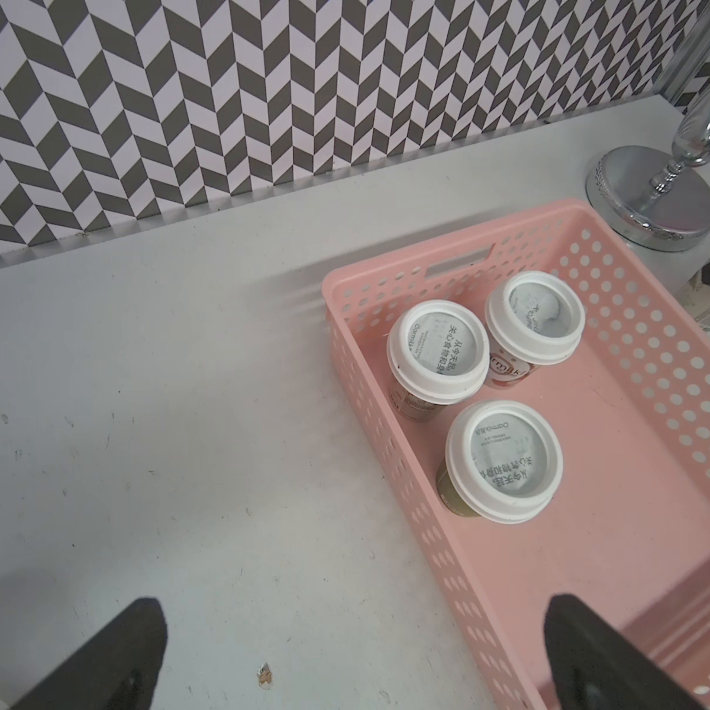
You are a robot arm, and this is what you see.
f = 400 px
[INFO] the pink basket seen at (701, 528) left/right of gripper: Right.
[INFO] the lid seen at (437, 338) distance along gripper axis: 20.5cm.
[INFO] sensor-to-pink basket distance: 31.7cm.
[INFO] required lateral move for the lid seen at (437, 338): Right.
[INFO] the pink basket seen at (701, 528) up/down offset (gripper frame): Down: 15.5cm.
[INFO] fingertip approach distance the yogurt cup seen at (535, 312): 23.7cm.
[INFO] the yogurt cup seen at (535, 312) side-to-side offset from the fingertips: Right: 15.9cm.
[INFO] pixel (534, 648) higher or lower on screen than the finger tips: Lower.
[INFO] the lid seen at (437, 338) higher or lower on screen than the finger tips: Higher.
